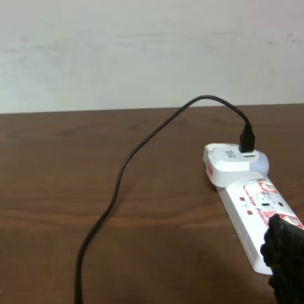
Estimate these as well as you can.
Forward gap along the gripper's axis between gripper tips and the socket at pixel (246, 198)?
Roughly 194 mm
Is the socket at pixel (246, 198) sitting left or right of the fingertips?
Right
